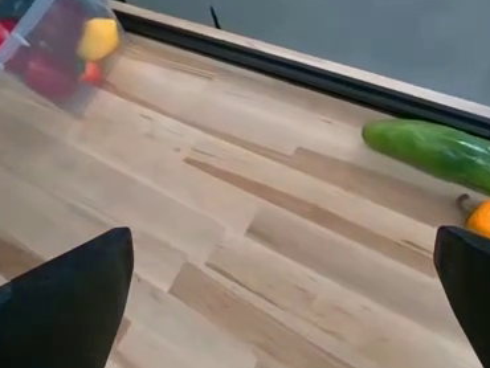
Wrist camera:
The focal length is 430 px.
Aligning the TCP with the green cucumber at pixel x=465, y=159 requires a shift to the right.
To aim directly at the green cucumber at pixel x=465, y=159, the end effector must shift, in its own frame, down.
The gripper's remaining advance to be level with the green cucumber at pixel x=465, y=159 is 26.7 cm.
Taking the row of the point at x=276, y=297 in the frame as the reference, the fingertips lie above it.
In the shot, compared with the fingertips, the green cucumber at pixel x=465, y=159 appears higher.
